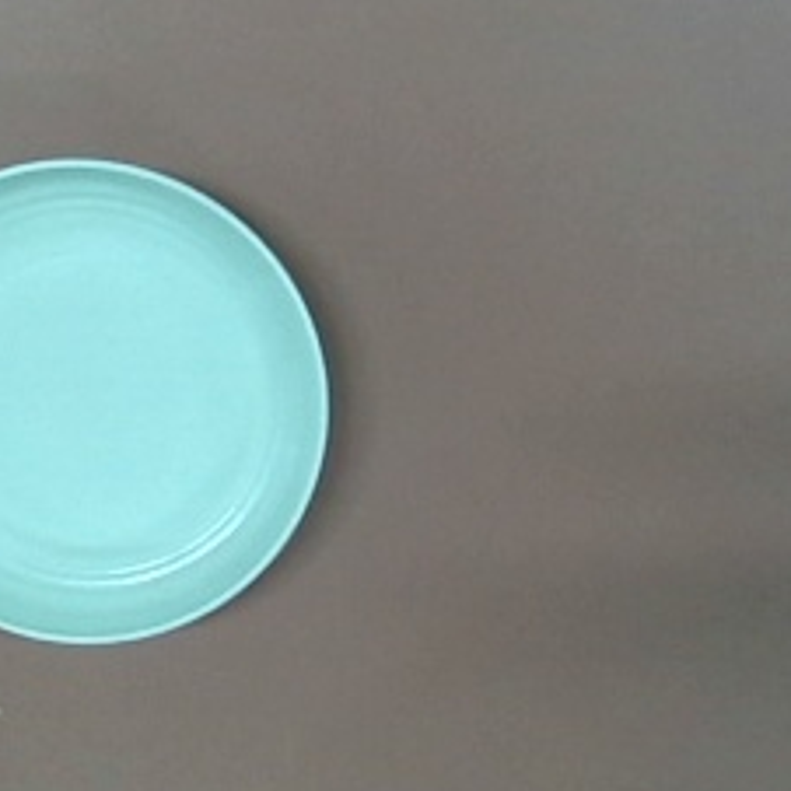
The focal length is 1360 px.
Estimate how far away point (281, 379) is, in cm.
55.1
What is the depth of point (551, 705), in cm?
58.6
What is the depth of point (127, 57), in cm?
54.1
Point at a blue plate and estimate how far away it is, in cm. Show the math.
Position in the image: (82, 369)
Endpoints: (80, 162), (80, 642)
Size in pixels = 642 - 162 = 480 px
Actual size: about 19.9 cm
Distance from the camera = focal length * actual size / size in pixels = 1360 * 19.9 / 480 = 56.4 cm
